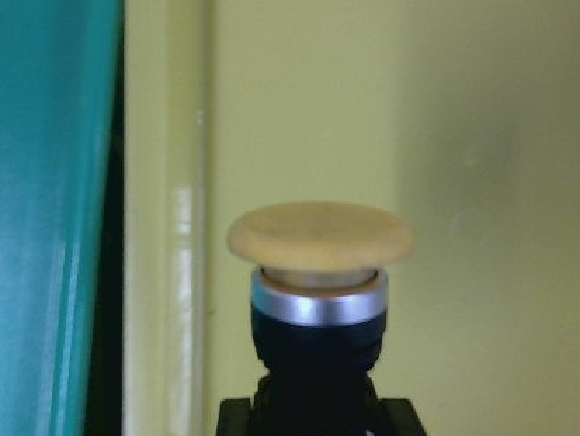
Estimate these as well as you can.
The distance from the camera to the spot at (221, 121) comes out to 25.7 centimeters.
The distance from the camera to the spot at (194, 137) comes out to 24.9 centimeters.
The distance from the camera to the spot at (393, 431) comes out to 14.2 centimeters.
